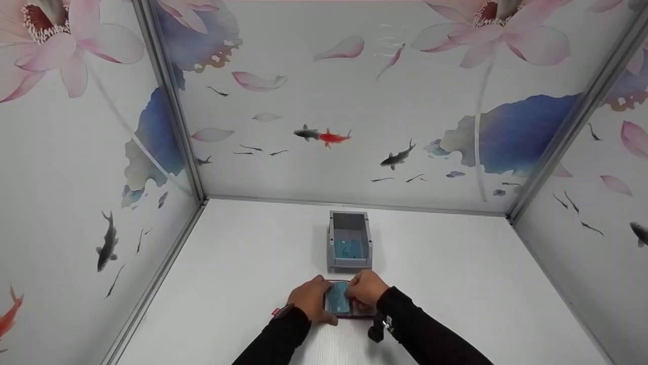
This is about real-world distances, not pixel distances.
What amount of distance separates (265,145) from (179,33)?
15.41 inches

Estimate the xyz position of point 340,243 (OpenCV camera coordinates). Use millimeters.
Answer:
(69, 198, 867)

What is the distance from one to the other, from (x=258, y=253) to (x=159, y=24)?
2.251ft

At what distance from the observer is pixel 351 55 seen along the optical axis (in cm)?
73.0

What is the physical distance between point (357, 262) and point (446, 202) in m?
0.49

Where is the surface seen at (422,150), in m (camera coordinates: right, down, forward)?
(0.355, -0.107, 0.922)

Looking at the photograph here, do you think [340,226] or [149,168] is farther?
[340,226]

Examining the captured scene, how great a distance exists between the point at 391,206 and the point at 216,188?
692mm

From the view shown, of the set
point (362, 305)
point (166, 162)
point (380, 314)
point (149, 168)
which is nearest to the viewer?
point (380, 314)

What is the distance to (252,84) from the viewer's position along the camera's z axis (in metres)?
0.81

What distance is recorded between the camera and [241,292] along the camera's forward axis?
730mm

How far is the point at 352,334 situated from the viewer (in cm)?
65.4

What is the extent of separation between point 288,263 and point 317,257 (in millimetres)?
91

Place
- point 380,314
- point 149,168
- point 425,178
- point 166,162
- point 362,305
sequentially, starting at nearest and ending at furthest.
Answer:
point 380,314
point 362,305
point 149,168
point 166,162
point 425,178

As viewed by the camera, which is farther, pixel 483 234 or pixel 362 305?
pixel 483 234

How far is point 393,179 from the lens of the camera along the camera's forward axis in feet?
3.25

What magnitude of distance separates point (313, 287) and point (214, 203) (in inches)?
21.68

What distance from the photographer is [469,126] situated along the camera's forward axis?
848mm

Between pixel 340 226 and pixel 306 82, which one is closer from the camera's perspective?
pixel 306 82

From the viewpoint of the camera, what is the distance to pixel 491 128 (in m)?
0.85

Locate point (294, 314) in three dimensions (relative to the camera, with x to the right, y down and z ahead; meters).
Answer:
(-0.052, 0.281, 0.569)

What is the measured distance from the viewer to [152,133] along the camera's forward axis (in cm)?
77.4

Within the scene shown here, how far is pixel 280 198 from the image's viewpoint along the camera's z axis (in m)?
1.04
